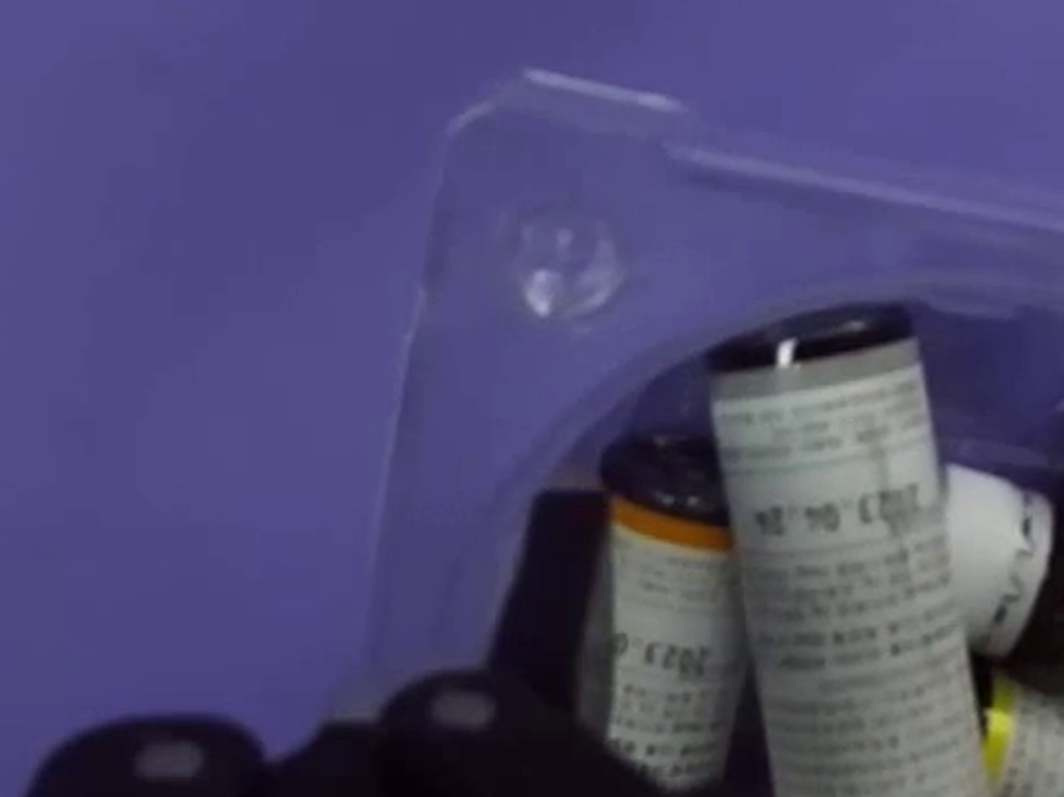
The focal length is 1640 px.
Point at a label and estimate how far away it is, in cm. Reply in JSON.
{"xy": [829, 457], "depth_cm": 16.7}
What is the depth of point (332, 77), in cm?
20.0
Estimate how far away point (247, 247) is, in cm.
20.5
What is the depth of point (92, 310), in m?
0.207
